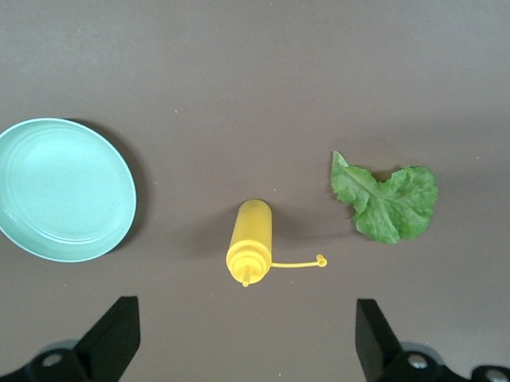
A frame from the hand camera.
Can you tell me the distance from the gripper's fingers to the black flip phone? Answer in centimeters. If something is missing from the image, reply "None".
None

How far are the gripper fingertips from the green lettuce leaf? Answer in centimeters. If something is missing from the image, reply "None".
Approx. 38 centimeters.

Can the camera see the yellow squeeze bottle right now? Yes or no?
Yes.

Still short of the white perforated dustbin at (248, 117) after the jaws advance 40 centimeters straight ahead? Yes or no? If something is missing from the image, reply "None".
None

